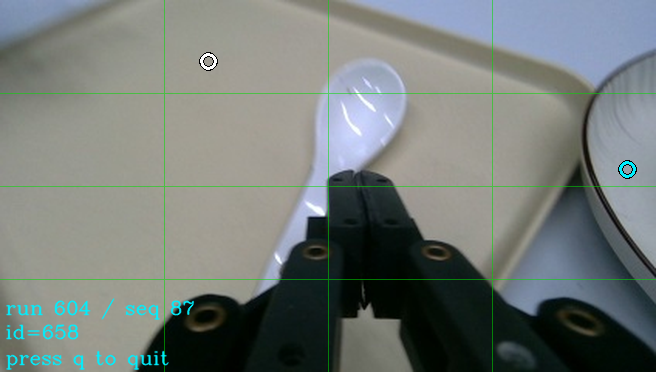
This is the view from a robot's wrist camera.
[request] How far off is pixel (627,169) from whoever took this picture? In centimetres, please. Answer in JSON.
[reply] {"estimate_cm": 14.2}
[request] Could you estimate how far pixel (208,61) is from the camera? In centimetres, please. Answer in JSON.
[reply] {"estimate_cm": 24.0}
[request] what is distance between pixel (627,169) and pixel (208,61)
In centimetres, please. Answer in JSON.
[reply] {"estimate_cm": 24.8}
